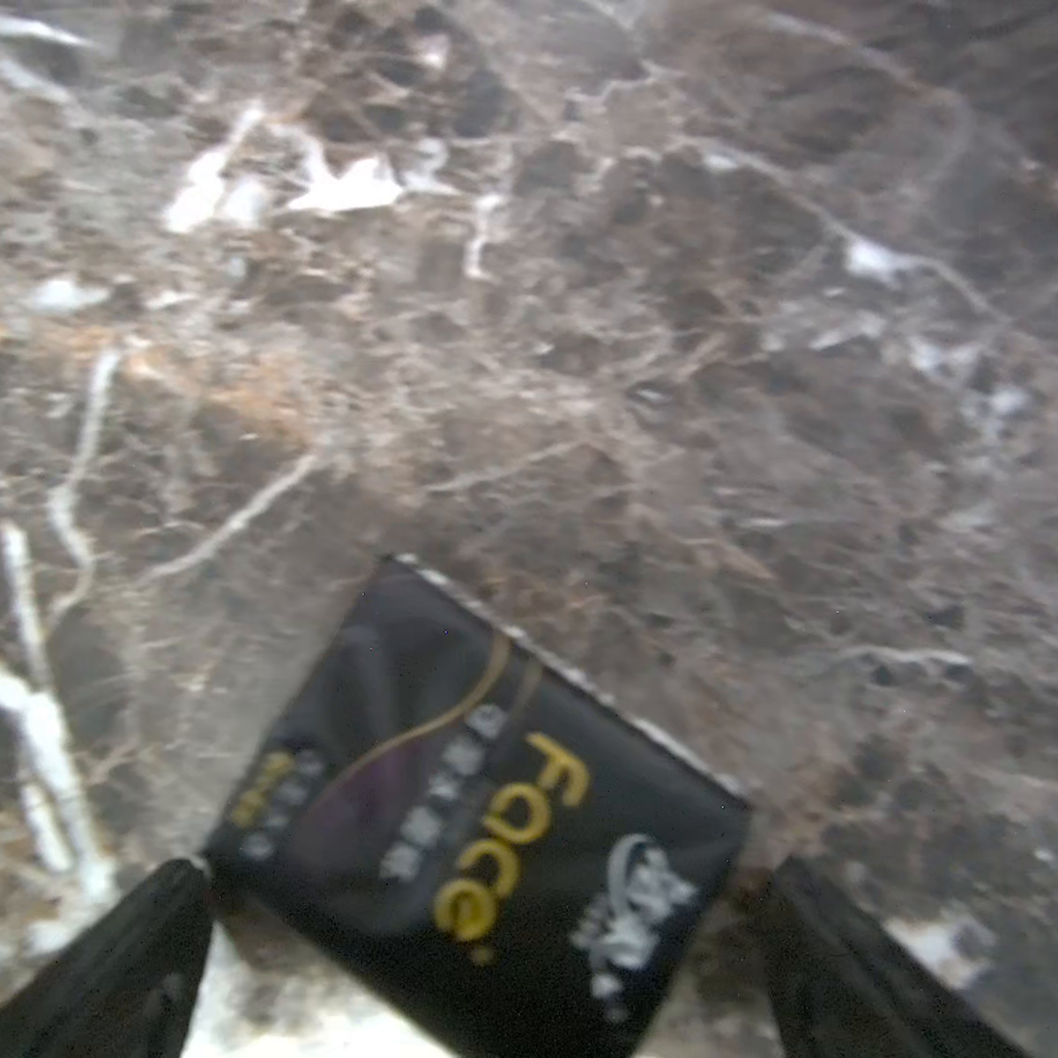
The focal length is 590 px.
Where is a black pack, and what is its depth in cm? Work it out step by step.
Pixel: (481, 835)
Opposite edges: (291, 703), (672, 972)
Apparent span = sqrt((672 - 291)^2 + (972 - 703)^2) = 466 px
True span ≈ 6.2 cm
Distance from the camera = focal length * true span / apparent span = 590 * 6.2 / 466 = 7.8 cm
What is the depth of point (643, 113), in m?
0.111
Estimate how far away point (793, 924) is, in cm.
8.3
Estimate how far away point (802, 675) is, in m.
0.101
